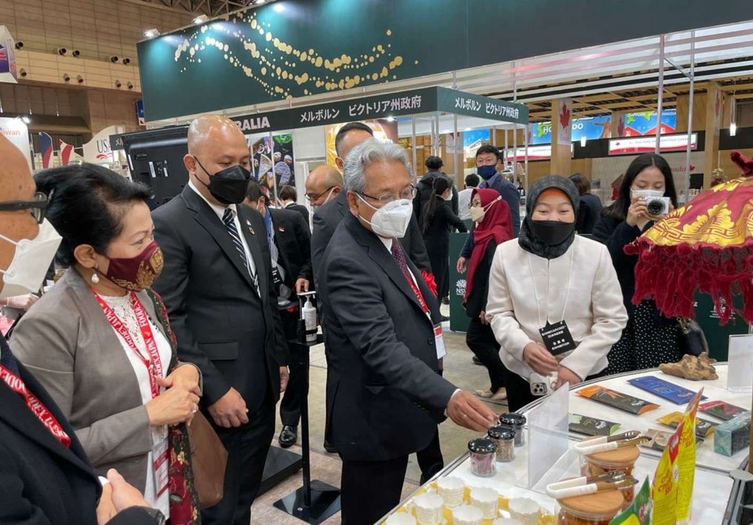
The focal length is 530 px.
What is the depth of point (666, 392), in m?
1.791
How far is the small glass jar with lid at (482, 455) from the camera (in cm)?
131.4
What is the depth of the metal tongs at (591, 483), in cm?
100.7
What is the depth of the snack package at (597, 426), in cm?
152.0
